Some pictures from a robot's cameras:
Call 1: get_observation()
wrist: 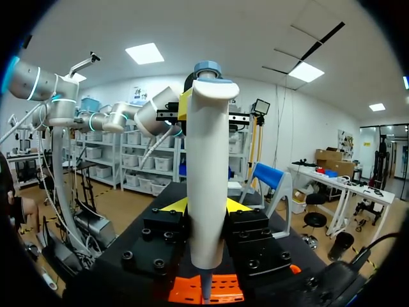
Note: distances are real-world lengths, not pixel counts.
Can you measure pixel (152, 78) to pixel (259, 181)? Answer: 3.17 m
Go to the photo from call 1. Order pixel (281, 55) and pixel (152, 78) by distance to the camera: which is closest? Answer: Pixel (281, 55)
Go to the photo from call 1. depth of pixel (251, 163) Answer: 2.04 m
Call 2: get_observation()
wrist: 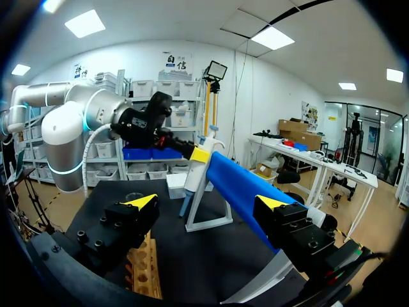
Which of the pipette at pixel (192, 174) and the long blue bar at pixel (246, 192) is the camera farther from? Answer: The pipette
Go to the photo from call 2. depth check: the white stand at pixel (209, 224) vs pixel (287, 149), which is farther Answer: Pixel (287, 149)
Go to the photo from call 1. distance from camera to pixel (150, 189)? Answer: 2.22 m
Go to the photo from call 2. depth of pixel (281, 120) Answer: 2.77 m
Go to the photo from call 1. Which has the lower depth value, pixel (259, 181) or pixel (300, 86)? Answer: Pixel (259, 181)
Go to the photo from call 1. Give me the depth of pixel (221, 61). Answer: 2.12 m
